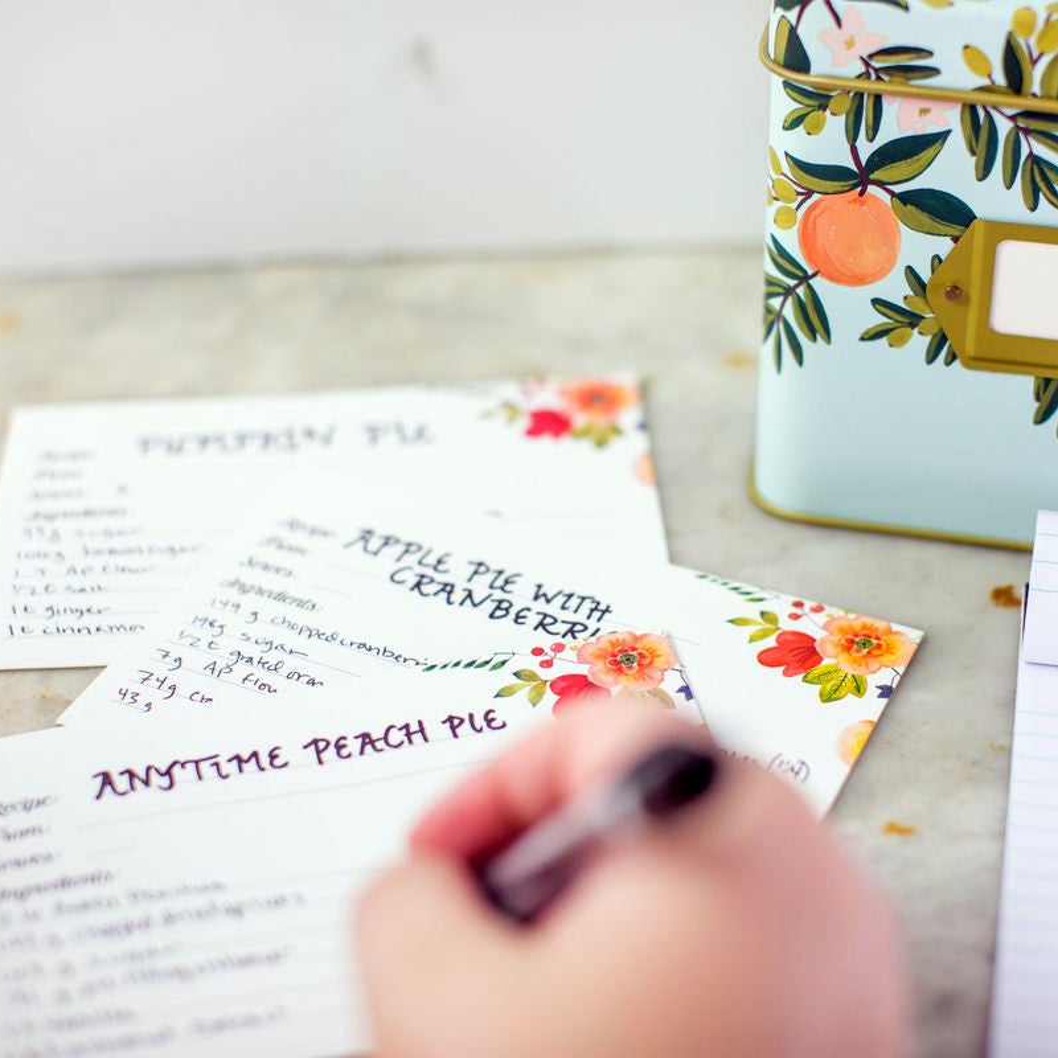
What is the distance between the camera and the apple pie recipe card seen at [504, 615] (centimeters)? 40.6 cm
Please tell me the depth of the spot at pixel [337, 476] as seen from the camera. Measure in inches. 17.5 in
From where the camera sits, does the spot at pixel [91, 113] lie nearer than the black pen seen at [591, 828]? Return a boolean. False
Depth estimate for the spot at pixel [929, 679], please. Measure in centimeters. 39.2 cm
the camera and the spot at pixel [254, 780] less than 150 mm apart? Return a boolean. False
